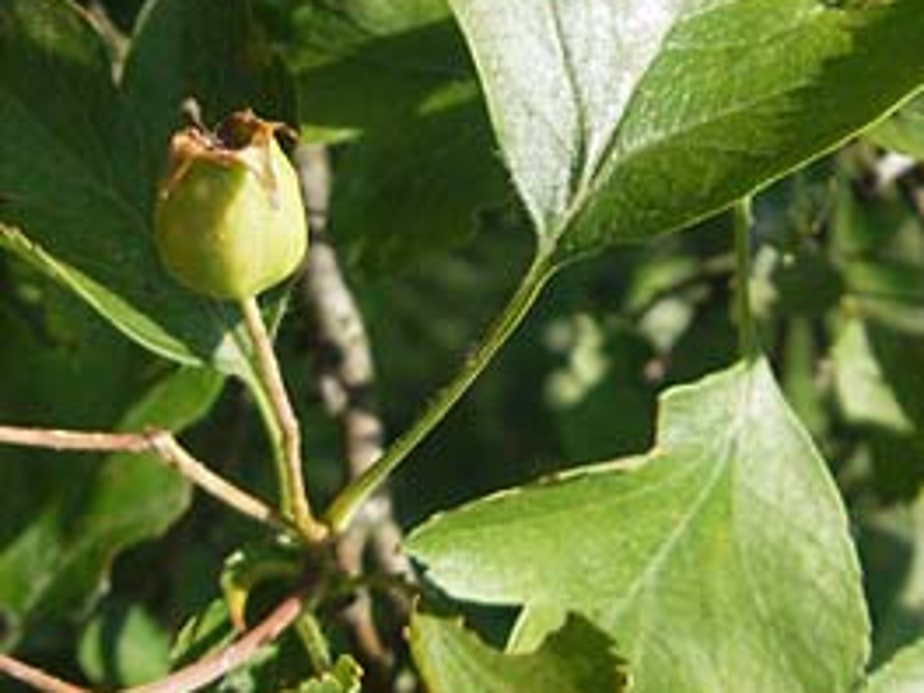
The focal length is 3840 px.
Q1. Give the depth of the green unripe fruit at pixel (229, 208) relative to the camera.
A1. 22.6 cm

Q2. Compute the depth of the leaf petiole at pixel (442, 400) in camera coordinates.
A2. 23.1 cm

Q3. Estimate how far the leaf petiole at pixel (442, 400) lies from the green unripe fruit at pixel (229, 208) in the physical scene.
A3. 1.8 cm

